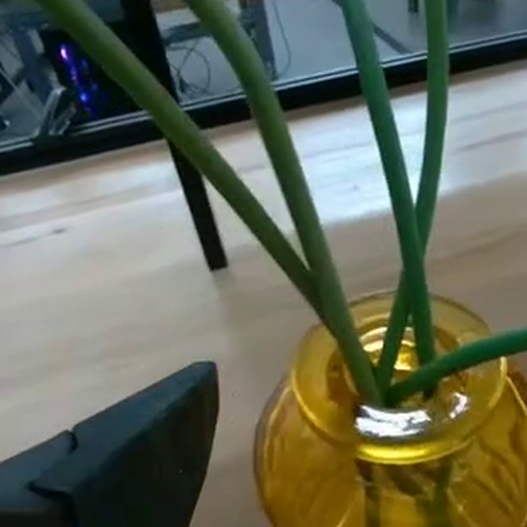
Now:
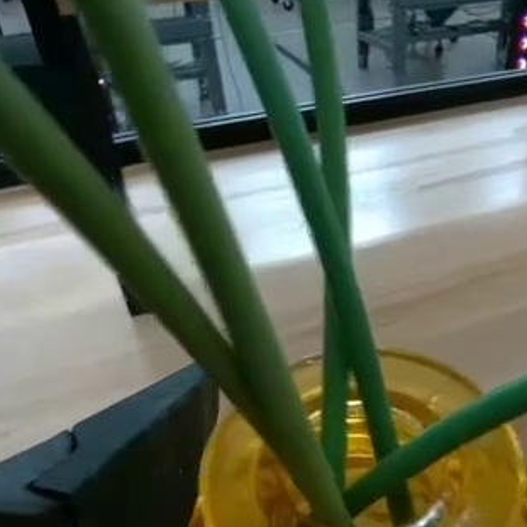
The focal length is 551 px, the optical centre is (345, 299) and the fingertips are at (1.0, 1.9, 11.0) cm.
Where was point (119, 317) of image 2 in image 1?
[200, 271]
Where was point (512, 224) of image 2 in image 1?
out of view
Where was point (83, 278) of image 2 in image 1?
[166, 237]
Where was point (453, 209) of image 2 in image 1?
[498, 167]
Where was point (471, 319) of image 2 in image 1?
[508, 272]
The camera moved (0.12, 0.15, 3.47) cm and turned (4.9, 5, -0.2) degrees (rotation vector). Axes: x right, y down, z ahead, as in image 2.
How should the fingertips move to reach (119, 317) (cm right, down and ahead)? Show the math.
In image 1: (200, 271)
Lens distortion: small
Corrected for the turn = (200, 271) rotated by (-4.9, -5, 0.2) degrees = (147, 317)
Disparity in x = 147 - 119 = 28 px
Pixels from centre = 147 - 345 = -198 px
Depth = (focal length × move right - pixels from centre × move ahead) / disparity = (551 × 0.12 - (-198) × 3.47) / 28 = (66.12 - (-687.06)) / 28 = 753.18 / 28 = 26.9 cm
Right of the camera = (x - centre x) × depth / focal length = (119 - 345) × 26.9 / 551 = -11.0 cm
Down from the camera = (y - centre y) × depth / focal length = (317 - 299) × 26.9 / 551 = 0.9 cm
Offset = (right, down, depth) - fingertips = (-11.0, 0.9, 26.9) - (1.0, 1.9, 11.0) = (-12.0, -1.0, 15.9) cm
Would closing now pinch that exact spot? no
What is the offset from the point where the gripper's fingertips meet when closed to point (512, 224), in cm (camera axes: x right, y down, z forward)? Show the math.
In image 1: out of view, so can't triangulate
Estimated depth ≈ 32.8 cm
Right of the camera = (x - centre x) × depth / focal length = (512 - 345) × 32.8 / 551 = 9.9 cm
Down from the camera = (y - centre y) × depth / focal length = (224 - 299) × 32.8 / 551 = -4.5 cm
Offset = (right, down, depth) - fingertips = (9.9, -4.5, 32.8) - (1.0, 1.9, 11.0) = (8.9, -6.4, 21.8) cm
Would closing now pinch that exact spot? no
